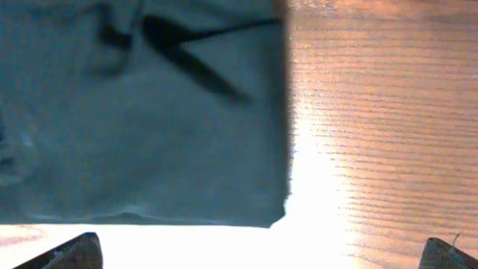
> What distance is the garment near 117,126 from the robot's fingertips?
~169 millimeters.
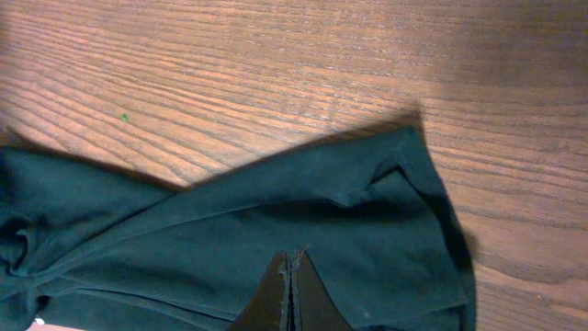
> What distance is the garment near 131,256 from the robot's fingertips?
~249 millimeters.
